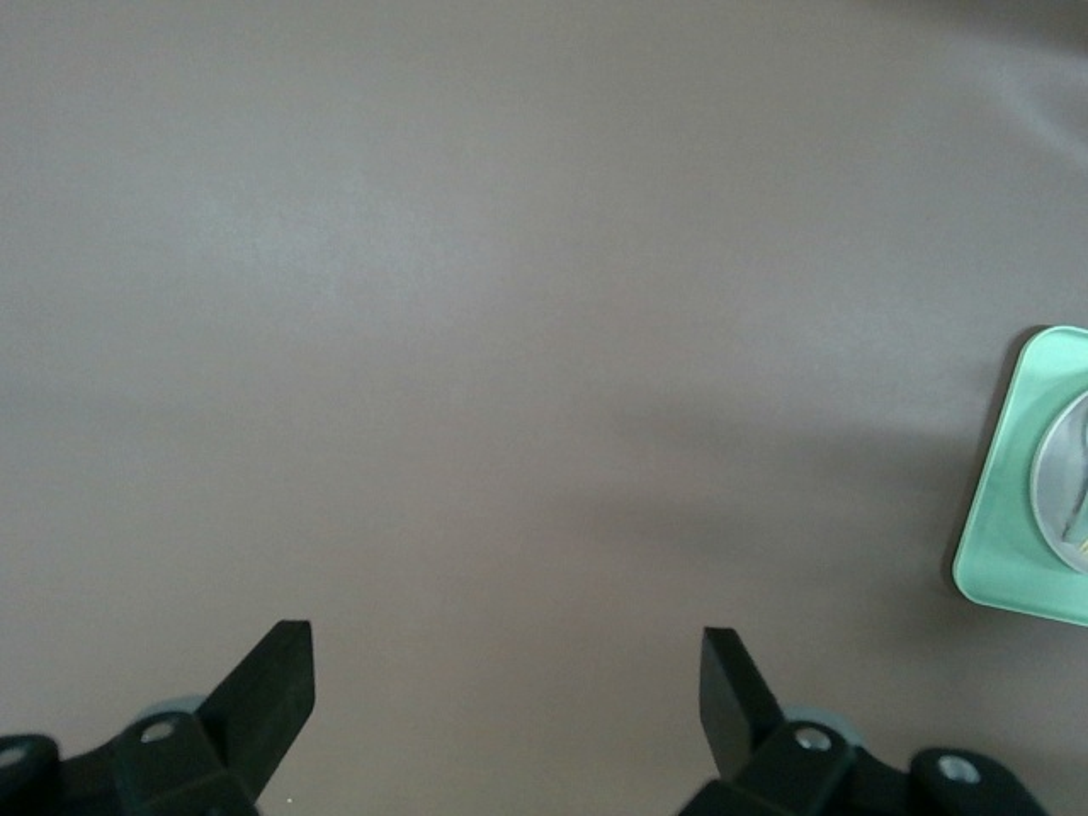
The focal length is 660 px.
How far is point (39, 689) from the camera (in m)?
0.610
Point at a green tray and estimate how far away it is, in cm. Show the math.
Pixel: (1007, 568)
Endpoints: (1020, 352), (1020, 611)
Apparent size = 611 - 352 = 259 px
True size ≈ 24.6 cm
Depth = focal length · true size / apparent size = 660 · 24.6 / 259 = 62.7 cm
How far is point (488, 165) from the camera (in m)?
0.563
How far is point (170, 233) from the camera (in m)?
0.563
